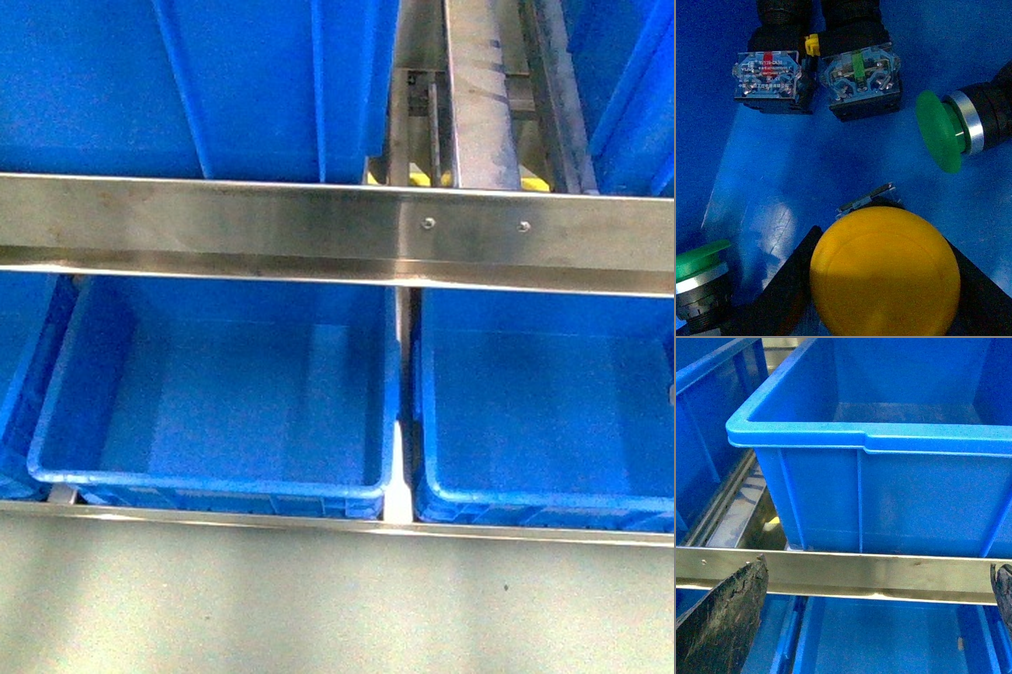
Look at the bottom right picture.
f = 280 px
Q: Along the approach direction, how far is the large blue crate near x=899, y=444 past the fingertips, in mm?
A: Around 122 mm forward.
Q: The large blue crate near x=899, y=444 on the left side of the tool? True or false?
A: false
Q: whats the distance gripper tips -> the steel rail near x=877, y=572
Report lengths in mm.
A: Around 198 mm to the steel rail near x=877, y=572.
